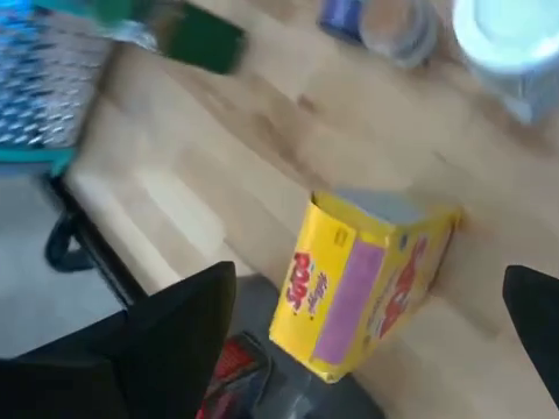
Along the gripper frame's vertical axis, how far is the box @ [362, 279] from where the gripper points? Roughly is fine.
Down: 2 centimeters
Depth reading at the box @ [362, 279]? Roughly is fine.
Around 15 centimeters
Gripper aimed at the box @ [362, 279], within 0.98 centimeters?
No
